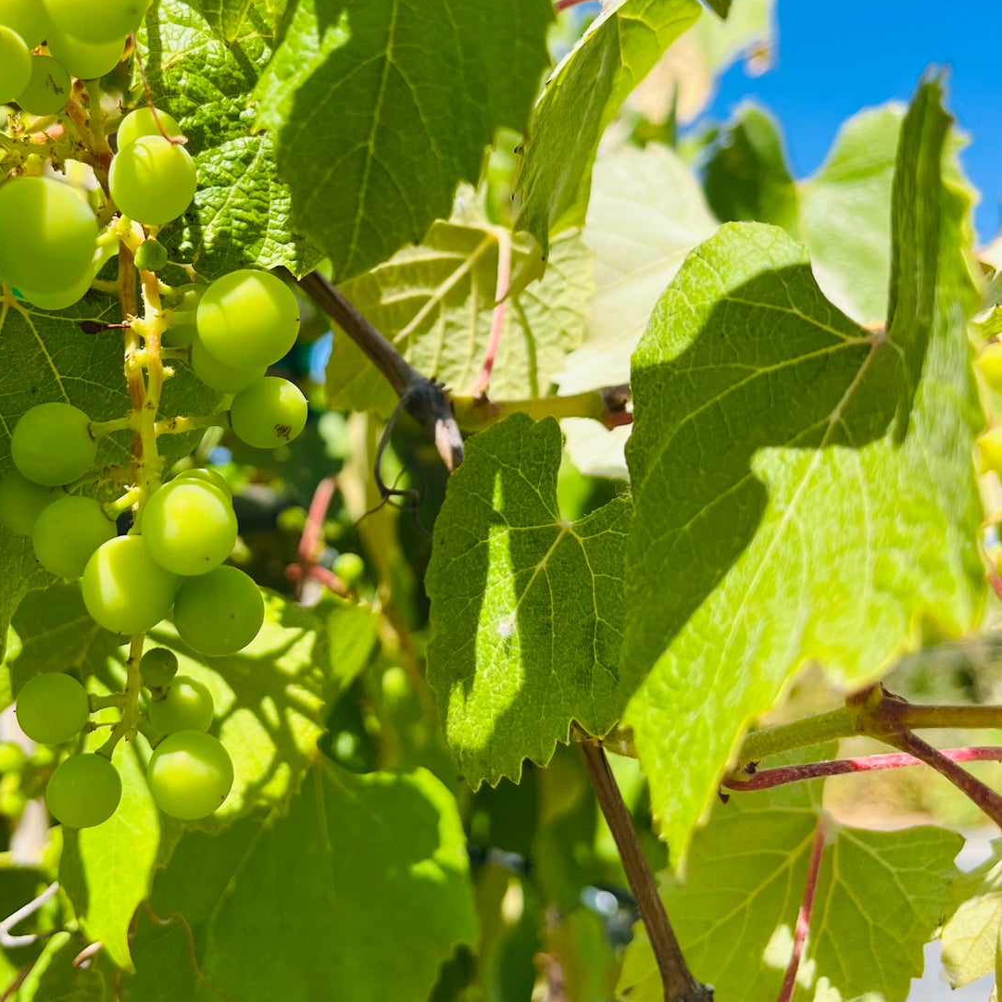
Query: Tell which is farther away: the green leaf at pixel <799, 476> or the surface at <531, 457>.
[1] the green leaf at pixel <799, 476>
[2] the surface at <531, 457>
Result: 2
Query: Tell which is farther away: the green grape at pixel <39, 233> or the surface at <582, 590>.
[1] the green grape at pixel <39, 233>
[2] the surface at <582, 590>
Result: 2
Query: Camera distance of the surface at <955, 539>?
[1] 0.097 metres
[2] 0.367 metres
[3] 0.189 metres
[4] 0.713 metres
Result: 3
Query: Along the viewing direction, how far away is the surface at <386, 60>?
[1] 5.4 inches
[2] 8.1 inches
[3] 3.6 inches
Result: 2
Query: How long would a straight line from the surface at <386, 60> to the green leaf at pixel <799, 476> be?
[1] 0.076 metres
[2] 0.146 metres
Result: 1
